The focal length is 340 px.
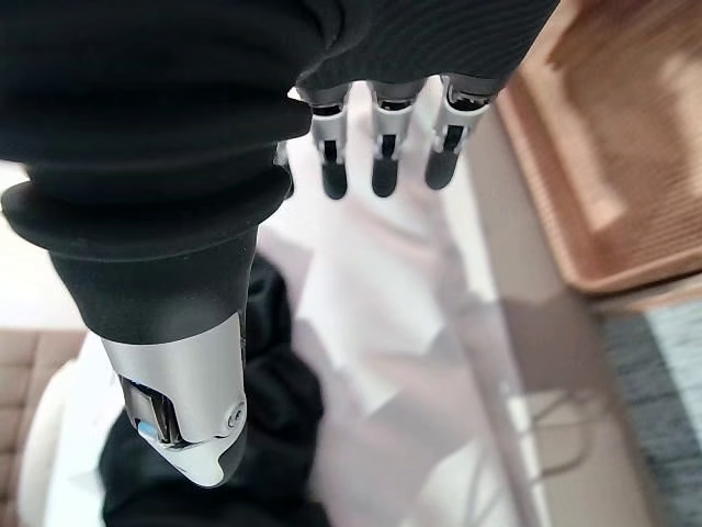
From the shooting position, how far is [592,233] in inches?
16.62

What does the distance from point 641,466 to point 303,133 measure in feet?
1.847

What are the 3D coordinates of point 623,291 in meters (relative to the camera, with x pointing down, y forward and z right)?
(0.013, 0.417, 0.345)

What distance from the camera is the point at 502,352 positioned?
0.393 meters

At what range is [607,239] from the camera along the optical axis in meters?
0.409

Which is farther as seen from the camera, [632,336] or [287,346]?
[632,336]

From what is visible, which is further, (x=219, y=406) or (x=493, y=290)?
(x=493, y=290)

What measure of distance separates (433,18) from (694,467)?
60.0 centimetres

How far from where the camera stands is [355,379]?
34.3 cm

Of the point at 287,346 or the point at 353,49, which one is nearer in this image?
the point at 353,49

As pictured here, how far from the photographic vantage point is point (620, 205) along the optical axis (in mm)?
408

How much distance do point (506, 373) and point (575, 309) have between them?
116 mm

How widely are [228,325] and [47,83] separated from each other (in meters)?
0.049

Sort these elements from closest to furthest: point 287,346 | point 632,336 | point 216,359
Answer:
point 216,359 → point 287,346 → point 632,336

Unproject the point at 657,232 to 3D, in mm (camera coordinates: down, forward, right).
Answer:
(-52, 373, 347)

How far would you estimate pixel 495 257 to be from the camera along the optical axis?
432 mm

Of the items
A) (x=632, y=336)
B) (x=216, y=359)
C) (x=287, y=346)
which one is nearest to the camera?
(x=216, y=359)

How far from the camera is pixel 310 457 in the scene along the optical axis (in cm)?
29.6

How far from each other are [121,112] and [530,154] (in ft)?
1.782

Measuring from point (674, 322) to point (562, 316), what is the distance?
19.1cm

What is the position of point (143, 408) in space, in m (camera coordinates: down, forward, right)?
(0.027, 0.075, -0.041)

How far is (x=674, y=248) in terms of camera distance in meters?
0.358

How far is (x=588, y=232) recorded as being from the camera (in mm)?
424
